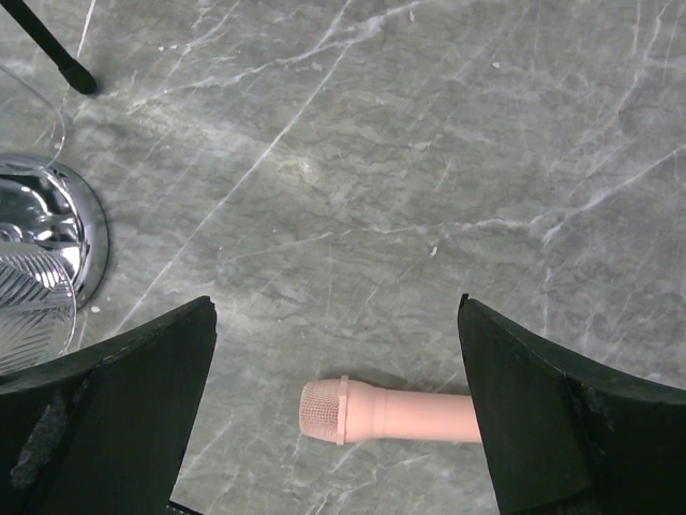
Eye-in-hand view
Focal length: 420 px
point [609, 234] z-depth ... 13 in
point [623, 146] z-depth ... 13 in
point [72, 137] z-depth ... 14 in
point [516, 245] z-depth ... 13 in
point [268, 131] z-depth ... 14 in
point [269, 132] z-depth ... 14 in
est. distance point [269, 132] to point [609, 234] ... 11 in
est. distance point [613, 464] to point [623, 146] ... 13 in
